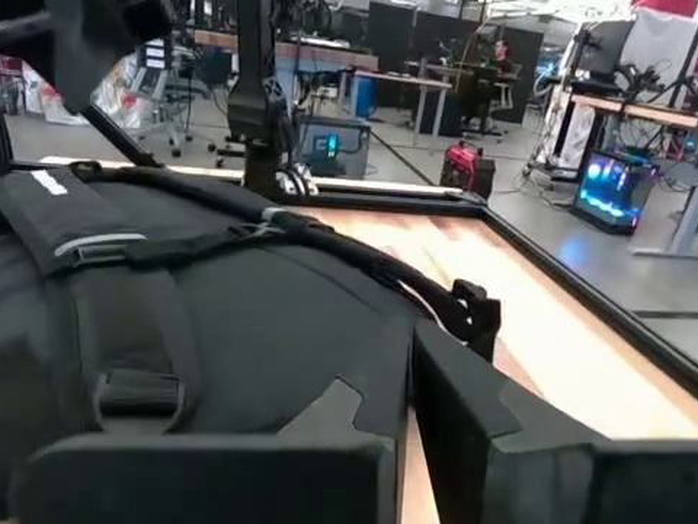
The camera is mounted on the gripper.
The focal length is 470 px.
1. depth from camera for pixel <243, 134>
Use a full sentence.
Along the camera's viewing axis, pixel <243, 134> is 66 centimetres out.
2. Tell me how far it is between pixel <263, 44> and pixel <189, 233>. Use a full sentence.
The real-world distance between pixel <263, 44> and pixel <189, 233> is approximately 34 centimetres.
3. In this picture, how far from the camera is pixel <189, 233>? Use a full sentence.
The range from the camera to pixel <189, 233> is 38 centimetres.
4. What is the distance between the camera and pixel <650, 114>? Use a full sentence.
Pixel <650, 114> is at a depth of 293 centimetres.
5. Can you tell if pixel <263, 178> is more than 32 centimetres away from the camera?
Yes.
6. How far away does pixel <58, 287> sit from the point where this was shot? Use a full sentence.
From the lens, pixel <58, 287> is about 30 centimetres away.
